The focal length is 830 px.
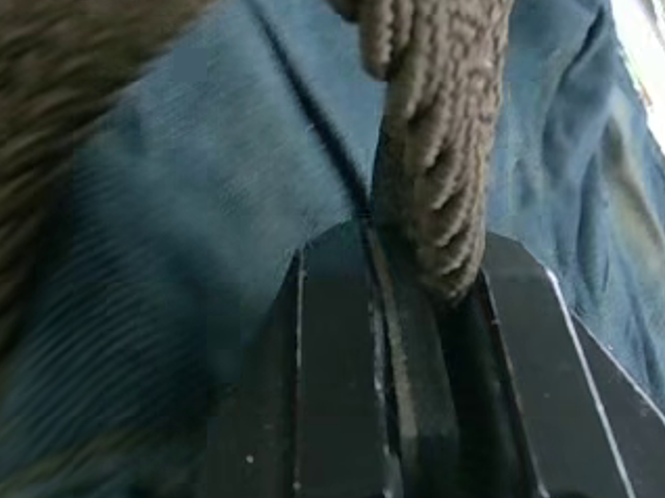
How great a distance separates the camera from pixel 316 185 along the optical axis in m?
0.149

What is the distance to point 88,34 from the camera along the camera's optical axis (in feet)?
0.291

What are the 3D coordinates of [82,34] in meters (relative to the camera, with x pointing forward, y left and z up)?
(0.089, 0.027, 0.023)

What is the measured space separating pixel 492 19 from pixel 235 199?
6.3 cm

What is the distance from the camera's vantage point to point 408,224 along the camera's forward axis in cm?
7.0

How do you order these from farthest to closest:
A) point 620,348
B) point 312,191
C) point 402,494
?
1. point 620,348
2. point 312,191
3. point 402,494

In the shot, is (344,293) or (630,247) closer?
(344,293)

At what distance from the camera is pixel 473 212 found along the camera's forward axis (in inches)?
2.74

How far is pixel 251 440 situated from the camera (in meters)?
0.061

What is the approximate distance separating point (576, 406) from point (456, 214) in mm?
18

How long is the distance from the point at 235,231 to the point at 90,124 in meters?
0.035

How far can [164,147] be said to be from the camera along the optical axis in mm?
111

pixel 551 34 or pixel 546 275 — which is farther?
pixel 551 34

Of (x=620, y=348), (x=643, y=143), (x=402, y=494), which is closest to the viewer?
(x=402, y=494)

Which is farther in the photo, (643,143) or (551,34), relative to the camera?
(643,143)

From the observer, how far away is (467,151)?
6.7 centimetres

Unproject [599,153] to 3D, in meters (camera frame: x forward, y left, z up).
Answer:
(0.361, -0.116, 0.042)

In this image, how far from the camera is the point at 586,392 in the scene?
0.213 ft

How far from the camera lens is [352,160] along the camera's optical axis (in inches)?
6.52

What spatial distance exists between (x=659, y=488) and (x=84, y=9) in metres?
0.072

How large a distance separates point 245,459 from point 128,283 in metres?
0.040

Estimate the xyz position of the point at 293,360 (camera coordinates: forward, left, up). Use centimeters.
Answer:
(6.6, 0.3, -0.9)
